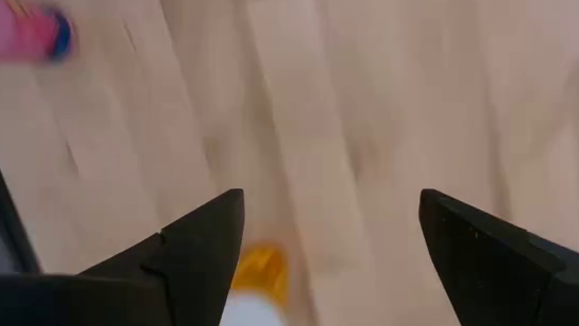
Which of the white cap at (250, 314) or the pink bottle at (21, 29) leaves more empty space between itself and the top of the image? Answer: The white cap
Which side of the pink bottle at (21, 29), left or right from the camera's view, can a gripper come in from sideways with no risk of bumping the white cap at (250, 314)? Answer: Left
Which side of the pink bottle at (21, 29), left or right in the camera view, faces away from the white cap at (250, 314)? Answer: Left
